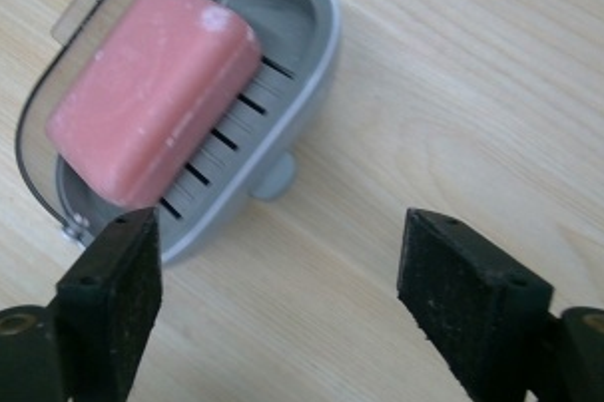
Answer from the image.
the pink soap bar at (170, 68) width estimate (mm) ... 51
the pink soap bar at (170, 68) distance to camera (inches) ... 5.8
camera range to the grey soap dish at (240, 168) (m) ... 0.161
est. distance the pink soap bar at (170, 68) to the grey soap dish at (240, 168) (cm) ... 4.3
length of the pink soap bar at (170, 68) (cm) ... 7.7
